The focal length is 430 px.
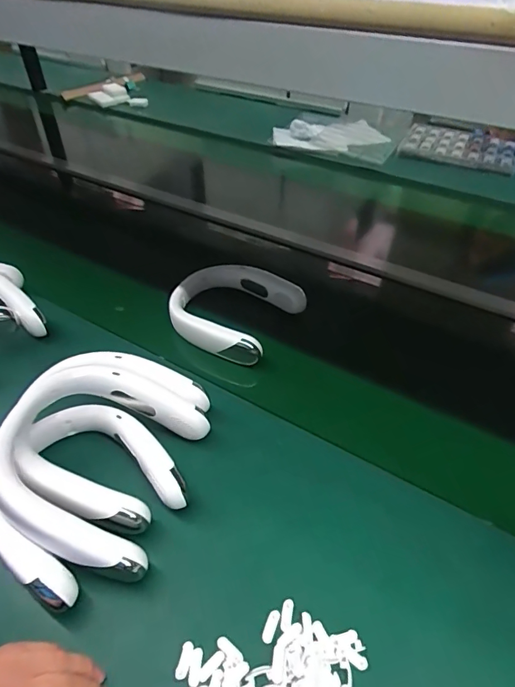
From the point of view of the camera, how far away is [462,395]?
142.7cm

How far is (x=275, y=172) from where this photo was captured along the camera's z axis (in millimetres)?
1432

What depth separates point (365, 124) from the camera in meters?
1.492

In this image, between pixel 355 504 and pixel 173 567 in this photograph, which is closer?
pixel 173 567

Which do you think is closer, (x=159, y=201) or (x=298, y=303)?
(x=298, y=303)

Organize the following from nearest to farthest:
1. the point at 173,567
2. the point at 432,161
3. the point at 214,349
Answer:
the point at 173,567
the point at 214,349
the point at 432,161

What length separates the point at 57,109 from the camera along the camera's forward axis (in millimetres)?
1585

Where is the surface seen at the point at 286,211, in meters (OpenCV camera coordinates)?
(0.110, -0.496, 1.631)

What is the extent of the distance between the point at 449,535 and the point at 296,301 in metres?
0.409

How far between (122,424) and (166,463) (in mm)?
83

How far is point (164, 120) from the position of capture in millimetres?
1487

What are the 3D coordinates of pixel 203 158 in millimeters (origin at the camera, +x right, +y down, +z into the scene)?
(-193, -660, 1542)

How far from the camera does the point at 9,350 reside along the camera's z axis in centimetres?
66.1

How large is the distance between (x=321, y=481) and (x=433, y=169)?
1052mm

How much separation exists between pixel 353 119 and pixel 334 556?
1500 mm

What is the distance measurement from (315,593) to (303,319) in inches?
47.74

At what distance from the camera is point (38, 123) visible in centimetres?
174.5

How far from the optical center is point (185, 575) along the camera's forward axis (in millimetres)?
454

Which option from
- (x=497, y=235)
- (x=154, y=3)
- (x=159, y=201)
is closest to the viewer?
(x=154, y=3)

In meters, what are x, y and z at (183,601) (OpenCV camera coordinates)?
(-0.075, 0.260, 0.436)

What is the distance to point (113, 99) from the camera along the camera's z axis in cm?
153.2

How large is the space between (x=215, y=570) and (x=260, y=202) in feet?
4.675

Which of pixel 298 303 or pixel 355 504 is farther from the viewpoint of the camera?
pixel 298 303
